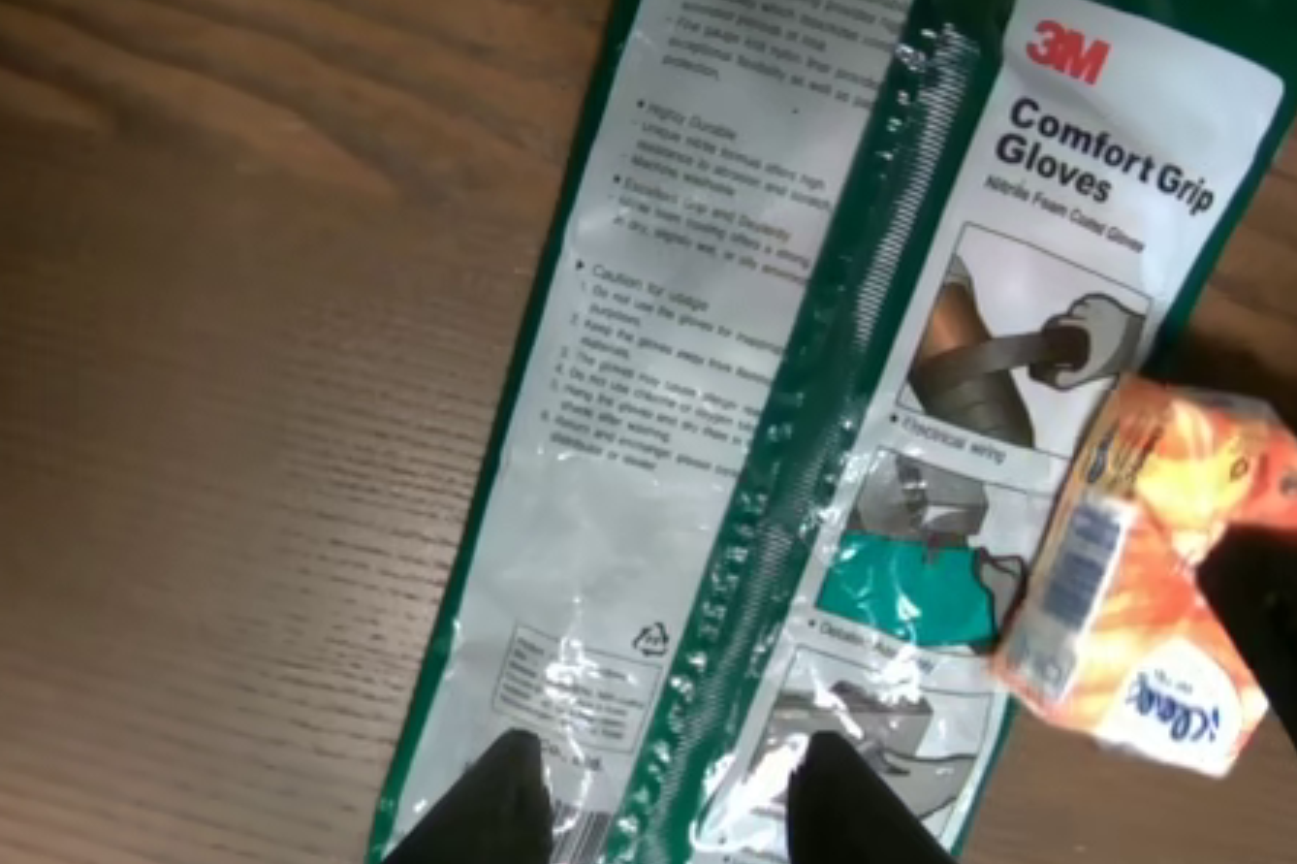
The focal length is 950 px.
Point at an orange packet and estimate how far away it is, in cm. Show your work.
Position in the image: (1123, 667)
Edges: (1117, 746), (1255, 403)
Size in pixels = √((1255 - 1117)² + (746 - 403)²) = 370 px
Physical size ≈ 7.5 cm
Depth = focal length × physical size / size in pixels = 950 × 7.5 / 370 = 19.3 cm
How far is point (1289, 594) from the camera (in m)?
0.181
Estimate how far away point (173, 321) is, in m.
0.204
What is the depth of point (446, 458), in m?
0.212
